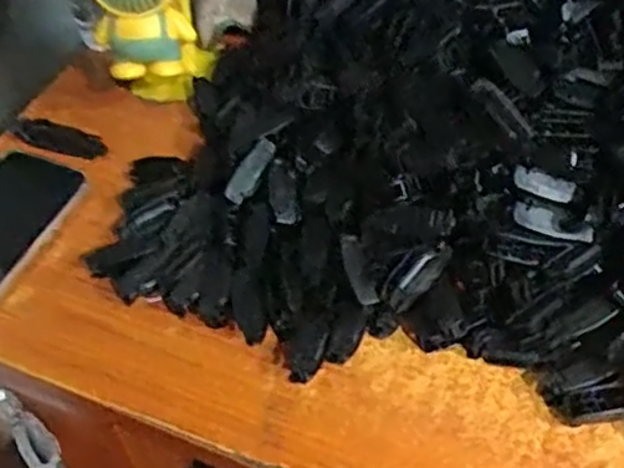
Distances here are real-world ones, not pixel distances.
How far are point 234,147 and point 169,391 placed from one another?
0.17m

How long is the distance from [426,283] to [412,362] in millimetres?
49

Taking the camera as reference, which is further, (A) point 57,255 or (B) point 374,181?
(A) point 57,255

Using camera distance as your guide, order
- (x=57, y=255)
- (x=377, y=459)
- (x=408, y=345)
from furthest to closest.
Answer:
(x=57, y=255) → (x=408, y=345) → (x=377, y=459)

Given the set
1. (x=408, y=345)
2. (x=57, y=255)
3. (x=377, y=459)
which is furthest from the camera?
(x=57, y=255)

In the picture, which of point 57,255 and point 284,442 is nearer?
point 284,442

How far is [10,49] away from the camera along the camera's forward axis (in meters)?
0.75

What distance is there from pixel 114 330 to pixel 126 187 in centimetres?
11.7

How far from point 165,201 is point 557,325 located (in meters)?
0.27

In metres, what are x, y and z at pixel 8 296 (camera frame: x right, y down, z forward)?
(-0.200, 0.041, 0.506)

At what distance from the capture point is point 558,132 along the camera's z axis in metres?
0.46

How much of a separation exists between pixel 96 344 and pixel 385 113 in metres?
0.23

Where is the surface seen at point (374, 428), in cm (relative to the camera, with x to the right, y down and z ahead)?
(3.5, 10.9, 43.1)

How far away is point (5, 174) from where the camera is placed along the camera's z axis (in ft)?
1.89

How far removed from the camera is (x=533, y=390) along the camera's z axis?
43.9cm

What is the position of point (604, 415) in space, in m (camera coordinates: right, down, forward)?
(0.160, 0.099, 0.420)

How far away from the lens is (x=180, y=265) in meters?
0.49

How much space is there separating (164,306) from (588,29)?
0.34 meters

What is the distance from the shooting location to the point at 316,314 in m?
0.46

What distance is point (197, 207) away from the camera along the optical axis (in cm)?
51.3

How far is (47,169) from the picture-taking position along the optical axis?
1.888ft

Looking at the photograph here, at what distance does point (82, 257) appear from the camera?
516 millimetres

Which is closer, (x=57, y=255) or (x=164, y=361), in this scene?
(x=164, y=361)
